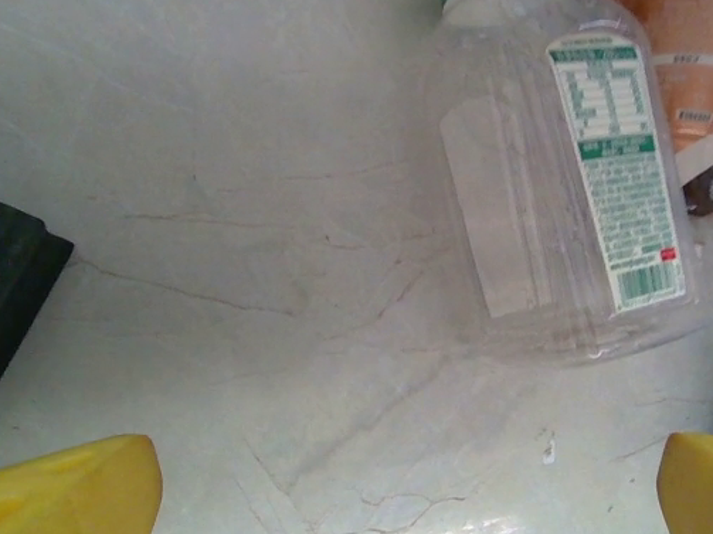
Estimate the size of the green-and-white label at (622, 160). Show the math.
Real size: about 7.4 cm
Edges: (589, 33), (660, 302)
Size in the image = sqrt((660 - 589)^2 + (302 - 33)^2) = 278 px
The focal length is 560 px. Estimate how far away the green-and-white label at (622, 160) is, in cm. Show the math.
Distance = focal length * real size / size in the image = 560 * 7.4 / 278 = 14.9 cm
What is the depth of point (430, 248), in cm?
18.8
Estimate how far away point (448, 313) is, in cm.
18.9
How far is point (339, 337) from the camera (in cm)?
17.3
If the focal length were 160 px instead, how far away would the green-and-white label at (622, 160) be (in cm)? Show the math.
Distance = focal length * real size / size in the image = 160 * 7.4 / 278 = 4.3 cm
